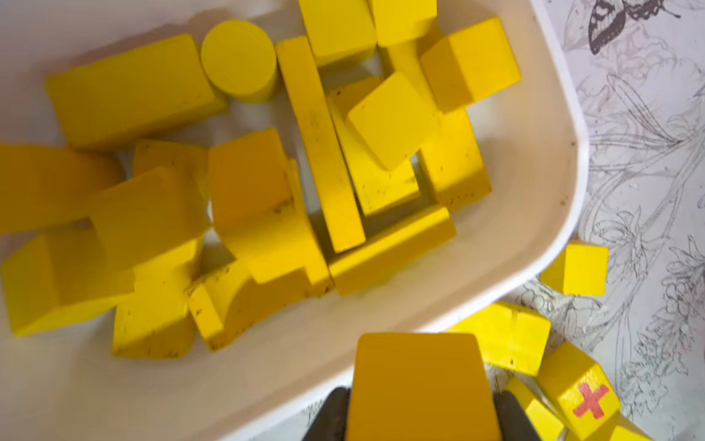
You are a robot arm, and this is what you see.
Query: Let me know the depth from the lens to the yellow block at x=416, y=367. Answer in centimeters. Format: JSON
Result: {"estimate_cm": 9.4}
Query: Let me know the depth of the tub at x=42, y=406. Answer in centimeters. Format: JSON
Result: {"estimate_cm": 18.4}
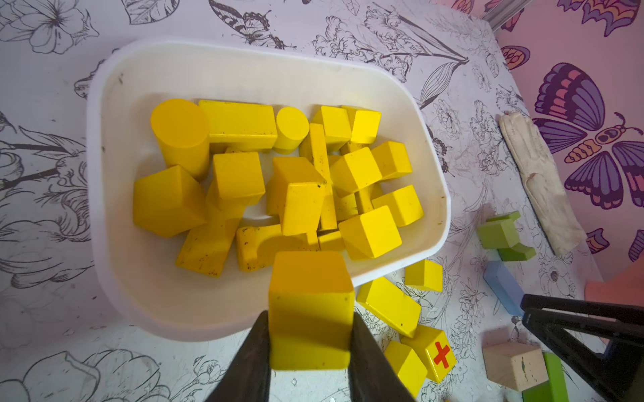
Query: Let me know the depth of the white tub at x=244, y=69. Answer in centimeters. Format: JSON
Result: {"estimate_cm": 16.6}
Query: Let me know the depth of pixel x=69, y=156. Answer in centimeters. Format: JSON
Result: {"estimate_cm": 15.3}
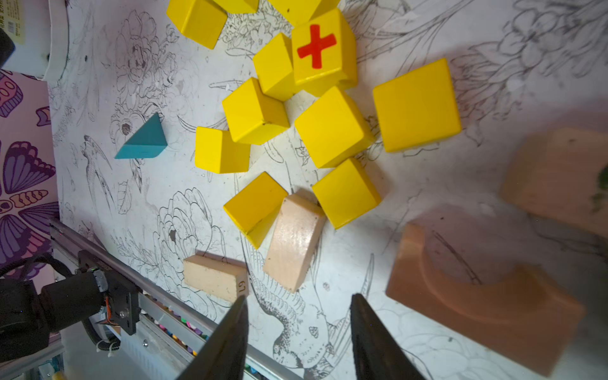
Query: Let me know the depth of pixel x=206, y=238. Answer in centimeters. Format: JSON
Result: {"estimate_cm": 22.0}
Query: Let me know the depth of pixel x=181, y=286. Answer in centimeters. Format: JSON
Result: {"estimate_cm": 25.0}
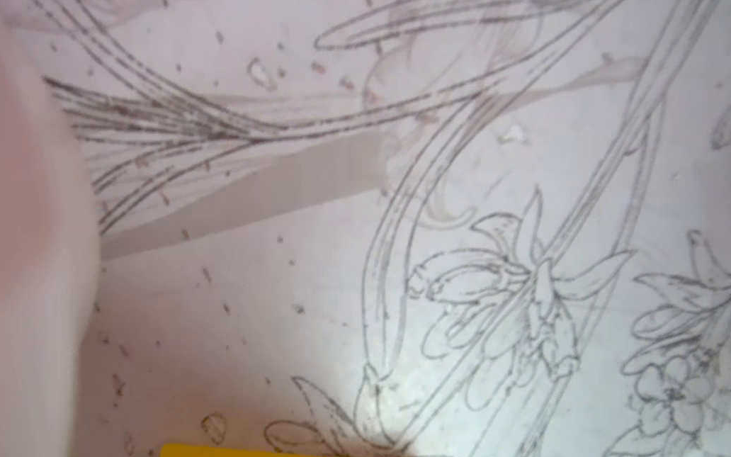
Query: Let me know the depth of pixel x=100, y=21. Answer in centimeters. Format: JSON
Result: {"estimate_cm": 8.5}
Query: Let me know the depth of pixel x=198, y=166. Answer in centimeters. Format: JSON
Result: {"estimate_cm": 9.2}
